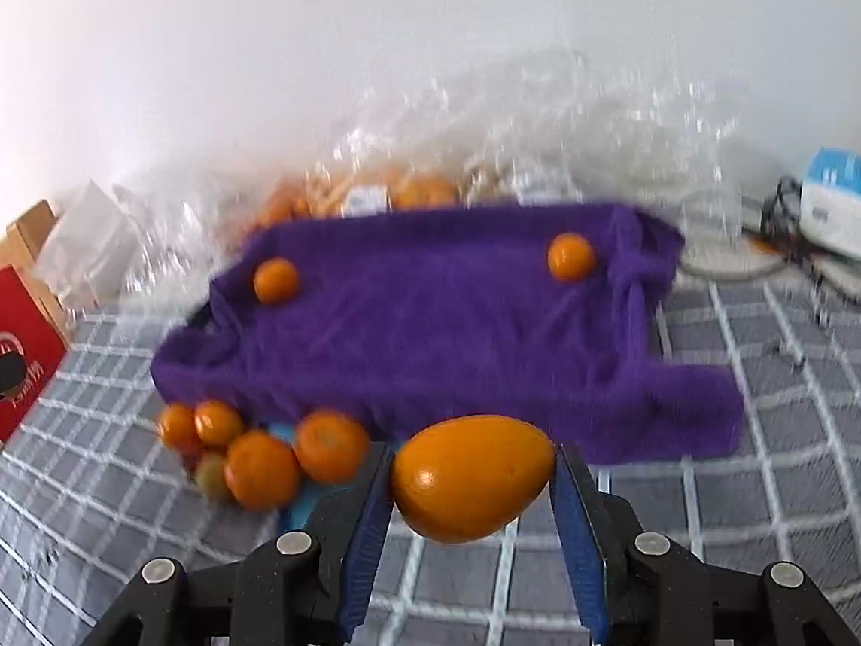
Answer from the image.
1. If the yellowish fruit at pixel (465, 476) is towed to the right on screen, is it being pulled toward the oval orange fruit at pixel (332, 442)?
No
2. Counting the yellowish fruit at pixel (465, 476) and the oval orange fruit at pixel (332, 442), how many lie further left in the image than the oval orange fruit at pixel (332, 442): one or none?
None
